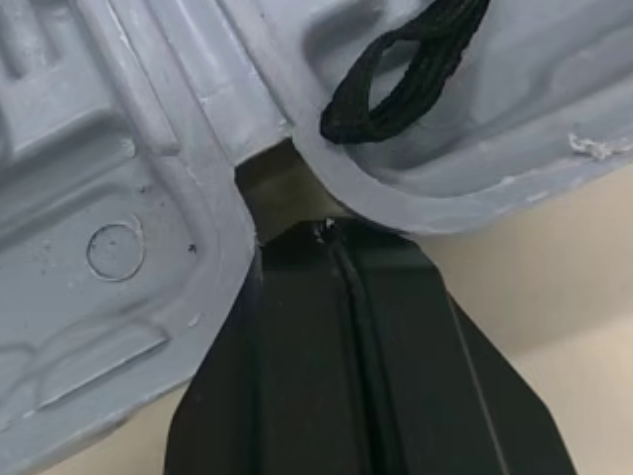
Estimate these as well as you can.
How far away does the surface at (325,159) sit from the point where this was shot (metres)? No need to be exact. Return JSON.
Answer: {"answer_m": 0.09}
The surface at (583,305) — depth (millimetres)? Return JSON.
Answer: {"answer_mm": 109}
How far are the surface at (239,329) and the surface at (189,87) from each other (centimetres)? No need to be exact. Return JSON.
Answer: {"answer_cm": 3}
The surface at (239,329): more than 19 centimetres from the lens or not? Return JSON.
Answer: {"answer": false}
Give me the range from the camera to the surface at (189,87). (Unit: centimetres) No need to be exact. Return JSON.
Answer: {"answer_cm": 10}
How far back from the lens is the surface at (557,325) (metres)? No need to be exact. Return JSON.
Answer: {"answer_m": 0.11}
